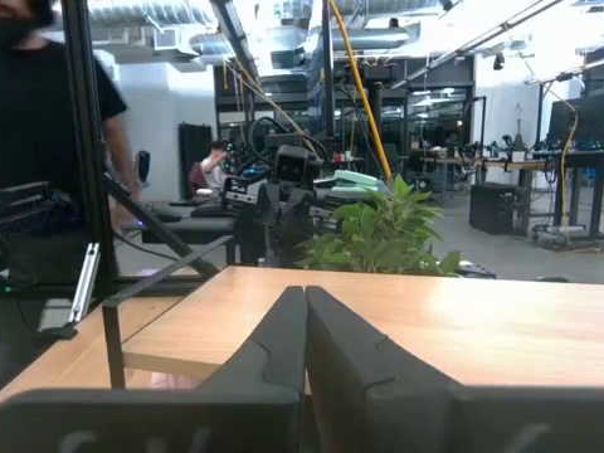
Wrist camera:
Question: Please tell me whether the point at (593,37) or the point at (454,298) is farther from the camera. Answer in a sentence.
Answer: The point at (593,37) is farther.

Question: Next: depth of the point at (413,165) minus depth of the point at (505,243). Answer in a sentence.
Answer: The point at (413,165) is 4.1 feet farther back.

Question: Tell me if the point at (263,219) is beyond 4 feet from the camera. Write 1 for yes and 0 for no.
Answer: 0

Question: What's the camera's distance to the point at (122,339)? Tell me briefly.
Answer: Close to 0.9 feet.

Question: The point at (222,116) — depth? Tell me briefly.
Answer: Maybe 17.5 feet.

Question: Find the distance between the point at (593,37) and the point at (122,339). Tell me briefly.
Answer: approx 20.2 feet

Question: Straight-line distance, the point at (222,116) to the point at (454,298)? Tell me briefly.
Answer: Just about 17.5 feet.

